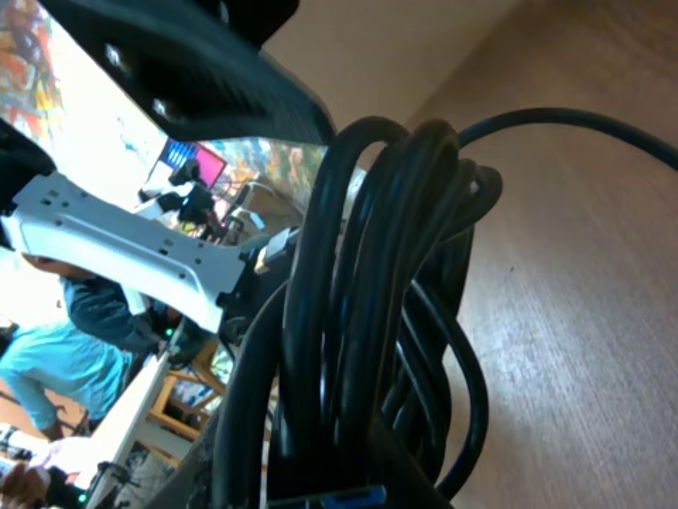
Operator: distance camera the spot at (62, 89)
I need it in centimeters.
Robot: 250.1 centimeters
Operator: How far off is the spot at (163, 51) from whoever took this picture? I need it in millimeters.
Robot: 105 millimeters
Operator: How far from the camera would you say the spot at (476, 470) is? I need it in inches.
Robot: 12.0 inches
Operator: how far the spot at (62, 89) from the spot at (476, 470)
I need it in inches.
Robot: 116.4 inches
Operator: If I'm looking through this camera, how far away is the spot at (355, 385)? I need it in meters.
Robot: 0.075 meters
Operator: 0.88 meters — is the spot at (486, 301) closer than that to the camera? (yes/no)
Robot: yes
